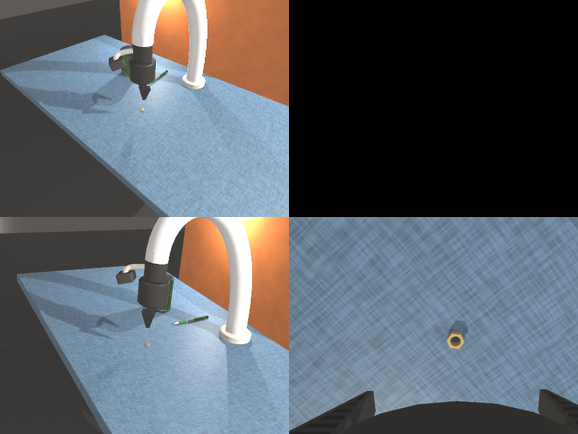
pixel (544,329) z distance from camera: 176 millimeters
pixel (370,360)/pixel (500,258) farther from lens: pixel (370,360)
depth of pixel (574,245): 158 millimeters
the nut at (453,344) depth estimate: 180 millimeters
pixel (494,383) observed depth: 191 millimeters
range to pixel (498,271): 166 millimeters
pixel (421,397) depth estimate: 199 millimeters
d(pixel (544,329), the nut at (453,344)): 58 millimeters
